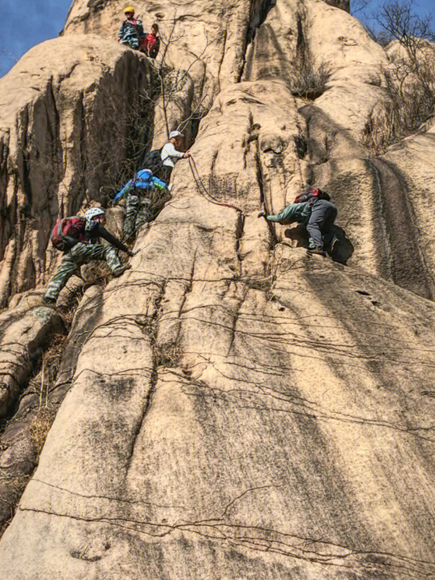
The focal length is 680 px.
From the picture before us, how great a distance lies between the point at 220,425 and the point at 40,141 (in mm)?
6877

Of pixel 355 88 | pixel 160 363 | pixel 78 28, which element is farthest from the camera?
pixel 78 28

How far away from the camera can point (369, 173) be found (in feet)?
32.8

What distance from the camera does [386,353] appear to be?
23.7ft

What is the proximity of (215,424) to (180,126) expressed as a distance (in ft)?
26.1

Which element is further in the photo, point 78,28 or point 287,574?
point 78,28

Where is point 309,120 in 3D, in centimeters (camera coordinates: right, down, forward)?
(169, -309, 1227)

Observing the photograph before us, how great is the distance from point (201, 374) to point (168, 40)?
10.3 m

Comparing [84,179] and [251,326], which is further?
[84,179]

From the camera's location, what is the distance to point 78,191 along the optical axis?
11.5m

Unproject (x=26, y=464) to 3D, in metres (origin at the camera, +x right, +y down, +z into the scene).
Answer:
(-1.95, 1.78, 7.10)

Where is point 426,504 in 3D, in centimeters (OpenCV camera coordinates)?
(177, 181, 581)

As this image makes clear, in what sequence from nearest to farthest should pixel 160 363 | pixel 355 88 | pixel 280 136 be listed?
pixel 160 363 < pixel 280 136 < pixel 355 88

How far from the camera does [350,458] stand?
6165 millimetres

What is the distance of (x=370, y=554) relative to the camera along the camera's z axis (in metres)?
5.51

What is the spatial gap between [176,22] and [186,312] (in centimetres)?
993

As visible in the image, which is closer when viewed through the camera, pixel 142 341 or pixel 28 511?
pixel 28 511

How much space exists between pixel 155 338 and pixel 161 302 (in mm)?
680

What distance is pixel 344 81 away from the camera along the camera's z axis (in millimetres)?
13724

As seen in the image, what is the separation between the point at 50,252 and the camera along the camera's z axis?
36.1 ft

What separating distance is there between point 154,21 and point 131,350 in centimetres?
1070

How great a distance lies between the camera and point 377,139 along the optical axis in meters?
11.8

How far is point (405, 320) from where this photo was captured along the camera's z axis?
773 centimetres
